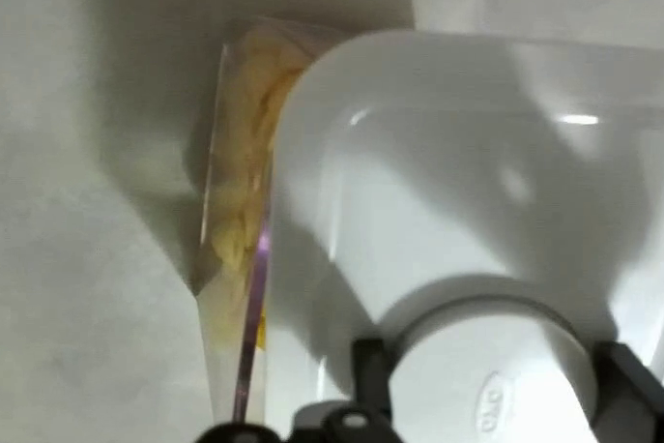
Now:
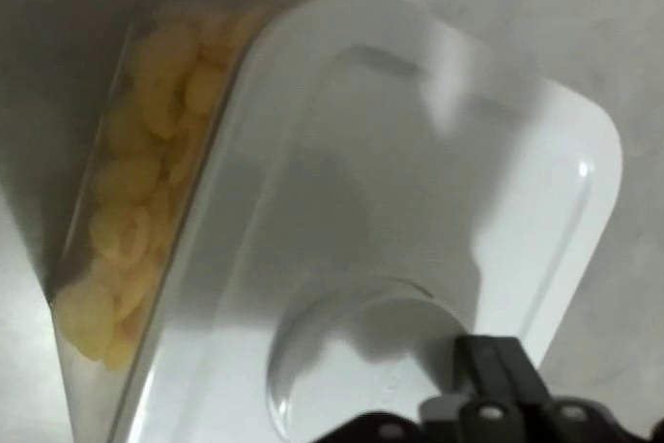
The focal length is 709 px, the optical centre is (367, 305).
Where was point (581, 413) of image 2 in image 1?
on the gripper
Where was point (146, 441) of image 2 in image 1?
out of view
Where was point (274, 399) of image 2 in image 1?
hidden
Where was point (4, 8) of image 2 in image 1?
[78, 90]
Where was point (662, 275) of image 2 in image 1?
out of view
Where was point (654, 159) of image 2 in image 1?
out of view
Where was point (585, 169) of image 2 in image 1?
moved
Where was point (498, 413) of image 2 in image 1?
on the gripper
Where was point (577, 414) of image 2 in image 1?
on the gripper
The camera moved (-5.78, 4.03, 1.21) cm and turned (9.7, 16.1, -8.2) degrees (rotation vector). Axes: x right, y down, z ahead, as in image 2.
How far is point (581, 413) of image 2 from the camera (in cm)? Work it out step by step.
In image 1: it moves with the camera, so can't triangulate
Estimated depth: about 12.8 cm
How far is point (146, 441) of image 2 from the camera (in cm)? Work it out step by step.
In image 1: out of view, so can't triangulate
Estimated depth: about 16.5 cm
